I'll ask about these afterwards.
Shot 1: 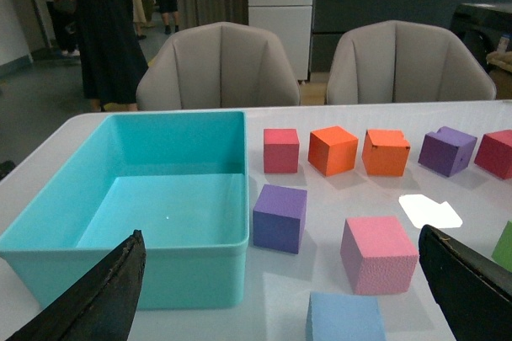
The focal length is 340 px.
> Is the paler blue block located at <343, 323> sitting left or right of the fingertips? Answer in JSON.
{"estimate": "right"}
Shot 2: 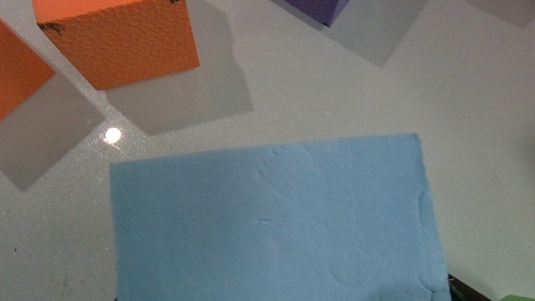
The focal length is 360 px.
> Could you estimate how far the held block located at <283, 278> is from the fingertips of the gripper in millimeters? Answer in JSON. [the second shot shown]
{"estimate_mm": 38}
